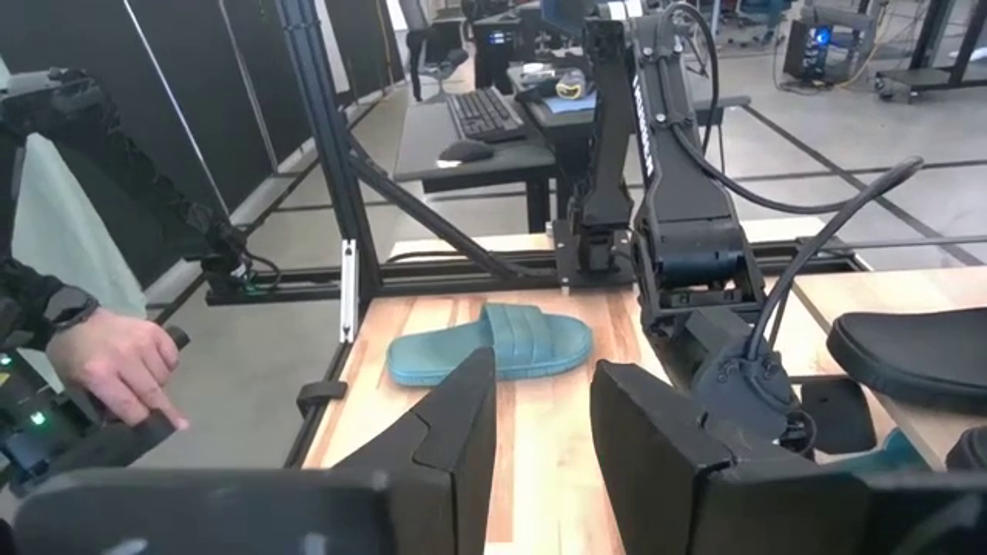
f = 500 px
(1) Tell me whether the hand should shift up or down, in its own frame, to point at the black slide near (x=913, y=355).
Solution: It's down in the gripper's frame.
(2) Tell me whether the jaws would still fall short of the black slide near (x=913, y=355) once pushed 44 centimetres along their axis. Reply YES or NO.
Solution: NO
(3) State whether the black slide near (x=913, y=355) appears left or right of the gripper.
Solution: For the black slide near (x=913, y=355), it's right.
